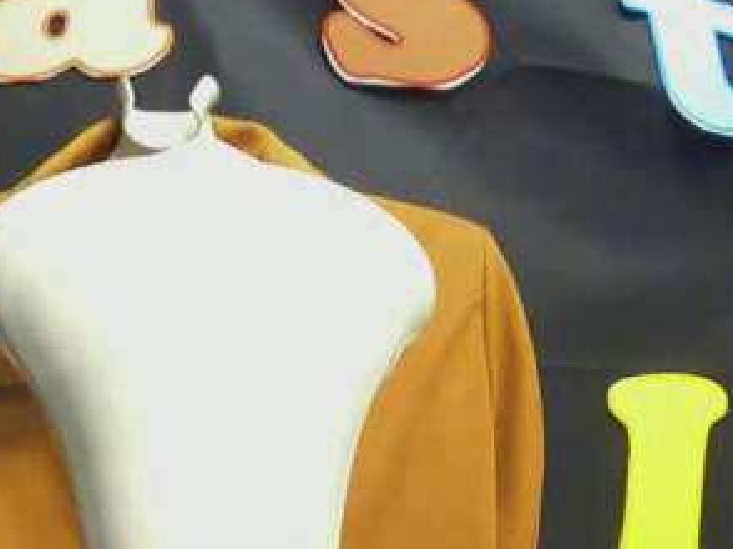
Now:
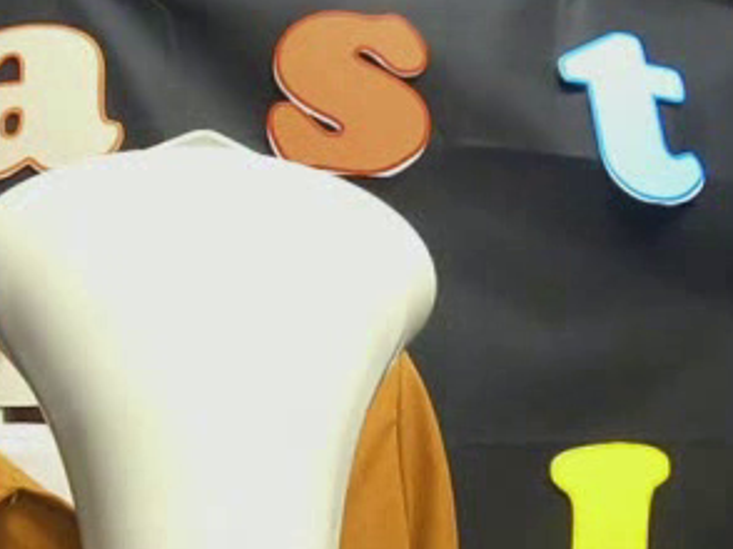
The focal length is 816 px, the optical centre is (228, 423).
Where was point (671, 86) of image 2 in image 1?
[731, 22]
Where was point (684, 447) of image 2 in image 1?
out of view
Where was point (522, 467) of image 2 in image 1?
[582, 392]
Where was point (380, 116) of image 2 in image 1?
[439, 30]
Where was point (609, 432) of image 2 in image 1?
[668, 363]
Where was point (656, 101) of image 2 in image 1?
[717, 35]
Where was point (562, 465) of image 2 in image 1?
[620, 394]
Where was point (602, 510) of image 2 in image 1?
[658, 444]
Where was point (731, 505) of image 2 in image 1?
out of view
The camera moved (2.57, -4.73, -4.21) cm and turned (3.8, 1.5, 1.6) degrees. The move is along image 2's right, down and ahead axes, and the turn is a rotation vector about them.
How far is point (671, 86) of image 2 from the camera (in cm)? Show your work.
In image 1: (731, 22)
Lens distortion: too large to triangulate
Estimated depth ≈ 87.8 cm
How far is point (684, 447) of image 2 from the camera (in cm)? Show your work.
In image 1: out of view, so can't triangulate
Estimated depth ≈ 89.7 cm
